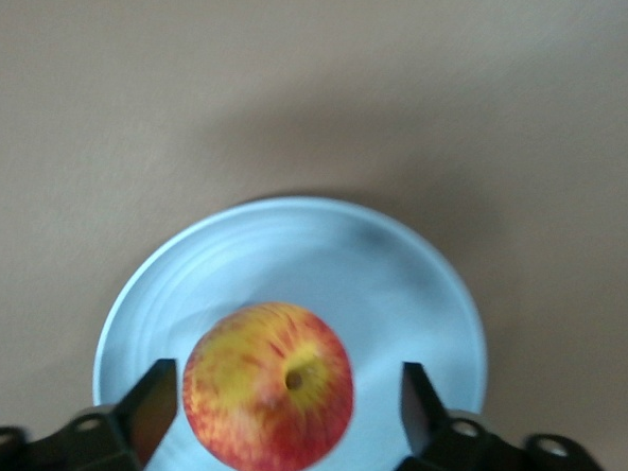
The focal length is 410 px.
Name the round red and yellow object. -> An apple
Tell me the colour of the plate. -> Light blue
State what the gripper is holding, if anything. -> Nothing
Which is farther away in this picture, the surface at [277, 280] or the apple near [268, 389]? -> The surface at [277, 280]
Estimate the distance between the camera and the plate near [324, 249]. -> 21.5 centimetres
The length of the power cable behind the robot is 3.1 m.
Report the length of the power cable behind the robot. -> The power cable behind the robot is 3.1 m long.
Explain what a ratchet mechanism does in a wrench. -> It lets the wrench turn a fastener in one direction while swinging back freely in the other.
